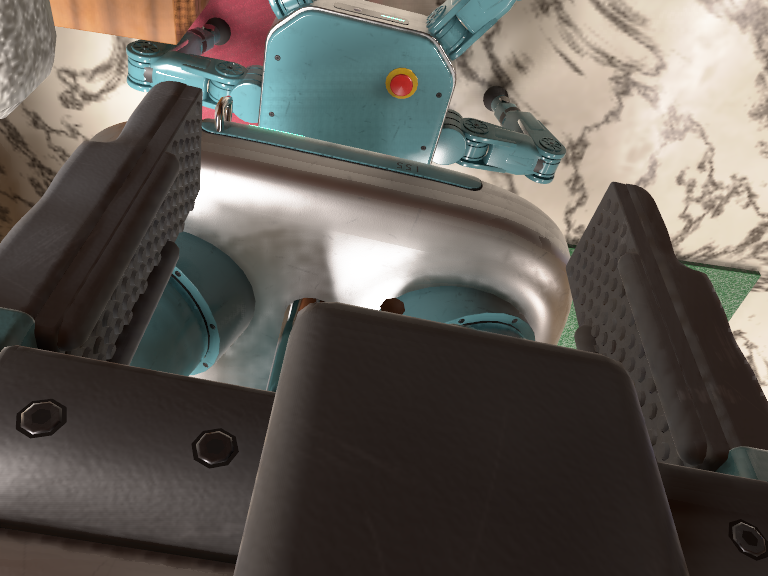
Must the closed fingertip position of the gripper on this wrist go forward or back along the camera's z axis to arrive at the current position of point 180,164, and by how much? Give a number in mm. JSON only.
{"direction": "back", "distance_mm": 22}

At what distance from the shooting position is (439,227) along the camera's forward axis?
0.548 meters

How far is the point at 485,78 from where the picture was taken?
1213mm

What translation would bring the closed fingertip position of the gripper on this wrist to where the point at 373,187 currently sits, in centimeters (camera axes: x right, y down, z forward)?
(-1.3, -5.9, 38.6)

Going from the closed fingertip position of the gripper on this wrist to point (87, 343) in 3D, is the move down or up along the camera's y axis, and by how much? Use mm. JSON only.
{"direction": "down", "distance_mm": 33}

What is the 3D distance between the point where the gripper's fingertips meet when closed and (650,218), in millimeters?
57

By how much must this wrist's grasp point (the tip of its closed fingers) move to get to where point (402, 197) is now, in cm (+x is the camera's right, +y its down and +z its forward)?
(1.2, -5.1, 38.7)

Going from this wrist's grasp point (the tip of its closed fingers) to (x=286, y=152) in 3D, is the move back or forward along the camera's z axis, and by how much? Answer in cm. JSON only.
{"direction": "forward", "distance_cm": 39.2}

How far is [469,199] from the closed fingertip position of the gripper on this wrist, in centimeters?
41.2

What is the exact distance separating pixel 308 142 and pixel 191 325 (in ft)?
0.609

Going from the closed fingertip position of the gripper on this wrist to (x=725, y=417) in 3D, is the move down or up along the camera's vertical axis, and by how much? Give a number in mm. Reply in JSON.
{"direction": "down", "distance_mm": 45}

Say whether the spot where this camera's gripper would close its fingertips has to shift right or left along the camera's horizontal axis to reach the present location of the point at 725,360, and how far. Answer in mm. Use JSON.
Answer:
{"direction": "right", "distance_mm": 55}

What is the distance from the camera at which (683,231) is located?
1420 mm

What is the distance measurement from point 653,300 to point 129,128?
4.14 inches

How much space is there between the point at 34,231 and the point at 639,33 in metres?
1.241

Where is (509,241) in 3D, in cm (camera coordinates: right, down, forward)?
(10.8, -4.0, 55.7)

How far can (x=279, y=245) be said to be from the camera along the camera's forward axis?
0.561 metres

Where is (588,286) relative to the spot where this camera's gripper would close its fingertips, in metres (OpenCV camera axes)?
(0.044, 0.025, -0.005)

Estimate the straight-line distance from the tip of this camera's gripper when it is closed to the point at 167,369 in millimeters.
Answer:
414

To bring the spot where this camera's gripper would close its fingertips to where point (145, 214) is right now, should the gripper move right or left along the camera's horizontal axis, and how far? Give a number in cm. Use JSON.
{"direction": "left", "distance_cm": 4.4}
